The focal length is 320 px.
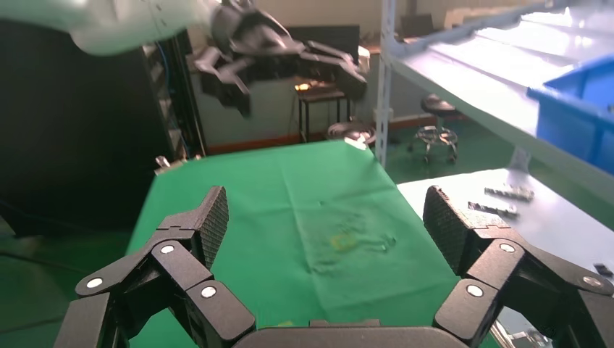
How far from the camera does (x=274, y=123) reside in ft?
8.163

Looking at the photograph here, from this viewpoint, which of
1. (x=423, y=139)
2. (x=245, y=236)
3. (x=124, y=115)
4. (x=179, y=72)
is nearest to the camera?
(x=245, y=236)

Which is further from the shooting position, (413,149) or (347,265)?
(413,149)

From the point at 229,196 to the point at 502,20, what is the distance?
0.686 m

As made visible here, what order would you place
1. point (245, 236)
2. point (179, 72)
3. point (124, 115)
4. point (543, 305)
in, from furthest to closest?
point (179, 72) > point (124, 115) > point (245, 236) > point (543, 305)

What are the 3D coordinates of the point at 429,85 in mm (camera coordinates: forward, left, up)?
(504, -192, 148)

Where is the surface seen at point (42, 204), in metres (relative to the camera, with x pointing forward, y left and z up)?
(1.673, 1.428, -0.142)

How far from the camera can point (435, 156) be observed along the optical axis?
239.6cm

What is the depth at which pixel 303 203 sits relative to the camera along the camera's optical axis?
0.671 meters

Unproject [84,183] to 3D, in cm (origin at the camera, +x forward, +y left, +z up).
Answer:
(165.2, 118.6, -2.9)

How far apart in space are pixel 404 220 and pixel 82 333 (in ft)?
1.954

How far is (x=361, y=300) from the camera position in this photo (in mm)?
478

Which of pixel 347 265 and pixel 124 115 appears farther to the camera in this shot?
pixel 124 115

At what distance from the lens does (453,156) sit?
7.595ft

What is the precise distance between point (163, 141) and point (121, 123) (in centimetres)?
20.2

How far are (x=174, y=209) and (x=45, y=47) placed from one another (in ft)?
3.922

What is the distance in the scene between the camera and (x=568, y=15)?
60.8 centimetres

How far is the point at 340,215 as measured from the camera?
634 mm

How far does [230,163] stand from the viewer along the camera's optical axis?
81.5cm

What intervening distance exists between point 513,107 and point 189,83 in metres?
1.977

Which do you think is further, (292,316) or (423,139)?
(423,139)

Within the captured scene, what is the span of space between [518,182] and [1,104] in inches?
79.97

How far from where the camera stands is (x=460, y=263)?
11.9 centimetres
